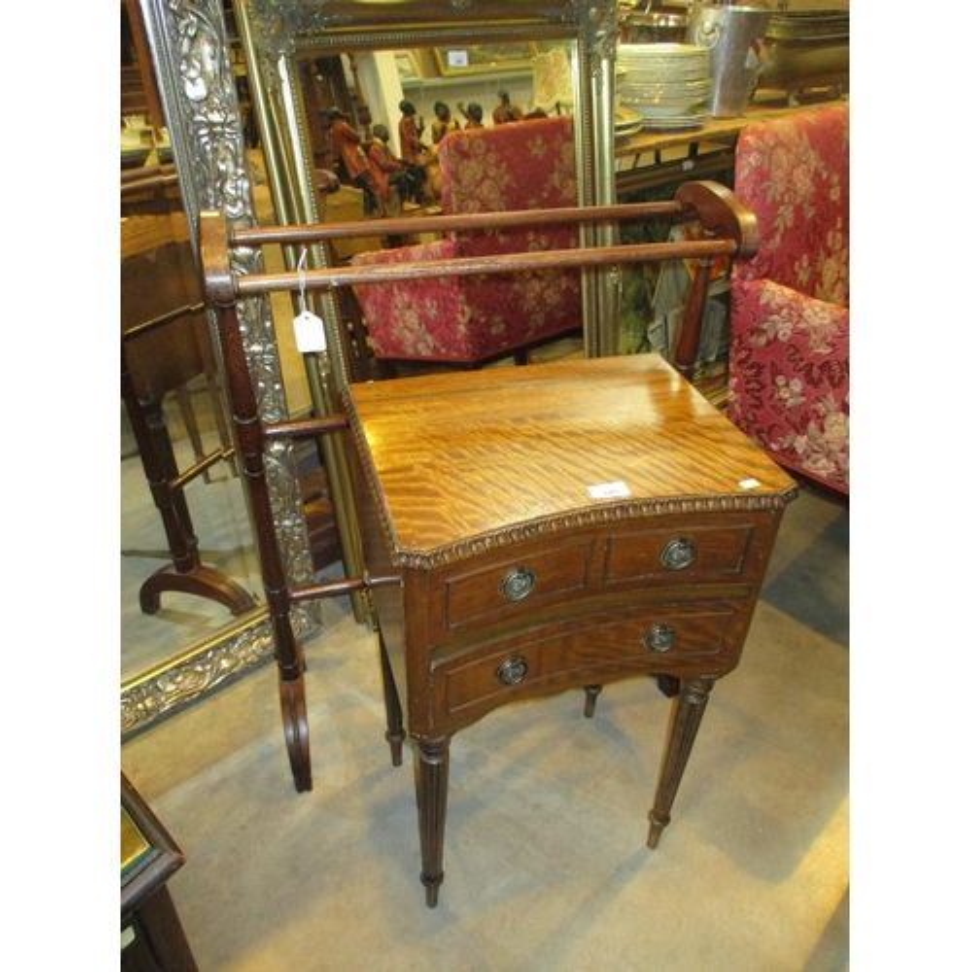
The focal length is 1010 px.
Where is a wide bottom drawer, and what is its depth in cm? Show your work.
Location: (591, 658)
Edge pixels: (432, 689), (747, 623)
Size in the image = √((747 − 432)² + (689 − 623)²) = 322 px
True size ≈ 38.6 cm
Depth = focal length × true size / size in the image = 1010 × 38.6 / 322 = 121.1 cm
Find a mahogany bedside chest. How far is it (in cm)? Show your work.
Location: (555, 549)
Edge pixels: (383, 634), (757, 448)
Size in the image = √((757 − 383)² + (634 − 448)²) = 418 px
True size ≈ 48.0 cm
Depth = focal length × true size / size in the image = 1010 × 48.0 / 418 = 116.0 cm
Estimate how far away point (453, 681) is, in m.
1.144
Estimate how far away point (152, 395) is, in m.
1.542
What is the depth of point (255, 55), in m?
1.375
